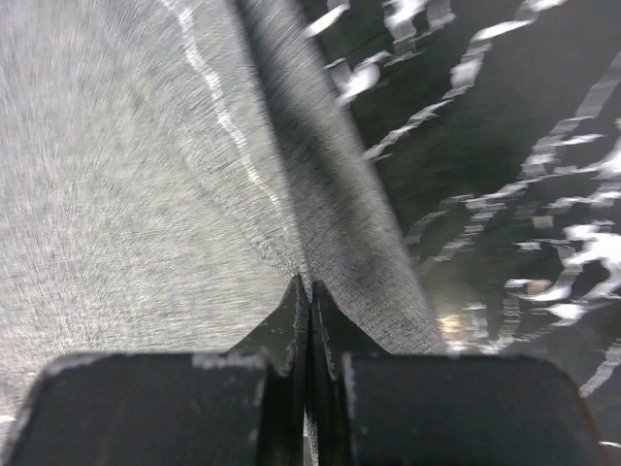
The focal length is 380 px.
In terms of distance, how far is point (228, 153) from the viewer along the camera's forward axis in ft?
0.511

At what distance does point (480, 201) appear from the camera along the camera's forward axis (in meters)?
0.152

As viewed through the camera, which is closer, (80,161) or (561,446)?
(561,446)

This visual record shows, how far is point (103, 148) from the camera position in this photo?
16.4cm

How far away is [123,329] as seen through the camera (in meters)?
0.187

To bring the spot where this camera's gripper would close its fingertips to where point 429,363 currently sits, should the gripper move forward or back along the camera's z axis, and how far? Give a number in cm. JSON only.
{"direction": "back", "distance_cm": 11.5}

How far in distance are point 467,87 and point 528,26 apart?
28 millimetres

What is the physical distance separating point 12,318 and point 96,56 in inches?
5.49

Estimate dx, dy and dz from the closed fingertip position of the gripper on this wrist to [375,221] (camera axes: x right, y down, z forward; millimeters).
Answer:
(27, -26, 8)

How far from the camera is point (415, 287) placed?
0.533 feet

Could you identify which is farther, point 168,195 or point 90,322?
point 90,322

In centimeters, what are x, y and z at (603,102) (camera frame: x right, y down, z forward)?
(10.6, -4.9, 13.8)

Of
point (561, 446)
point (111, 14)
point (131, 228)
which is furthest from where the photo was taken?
point (131, 228)

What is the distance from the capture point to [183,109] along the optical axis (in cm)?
15.4

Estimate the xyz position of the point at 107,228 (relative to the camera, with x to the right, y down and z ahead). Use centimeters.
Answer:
(-9.5, -0.4, 17.4)

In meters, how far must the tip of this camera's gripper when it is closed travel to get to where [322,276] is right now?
0.014

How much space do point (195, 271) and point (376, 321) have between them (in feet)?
0.278

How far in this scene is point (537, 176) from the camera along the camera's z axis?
0.147 meters

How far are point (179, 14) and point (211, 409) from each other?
15.6 centimetres

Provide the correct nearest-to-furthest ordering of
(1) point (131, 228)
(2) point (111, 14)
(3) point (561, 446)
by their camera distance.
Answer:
1. (3) point (561, 446)
2. (2) point (111, 14)
3. (1) point (131, 228)

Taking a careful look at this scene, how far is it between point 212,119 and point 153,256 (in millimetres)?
69

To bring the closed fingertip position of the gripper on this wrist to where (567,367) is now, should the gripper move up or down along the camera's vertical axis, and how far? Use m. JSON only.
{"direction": "down", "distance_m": 0.038}

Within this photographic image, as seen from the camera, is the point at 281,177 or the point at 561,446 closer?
the point at 561,446

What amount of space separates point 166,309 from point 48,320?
0.066 m

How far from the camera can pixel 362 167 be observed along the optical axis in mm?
153

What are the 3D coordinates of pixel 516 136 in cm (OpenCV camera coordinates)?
(7.7, -3.9, 14.4)

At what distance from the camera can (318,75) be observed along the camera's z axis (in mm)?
147
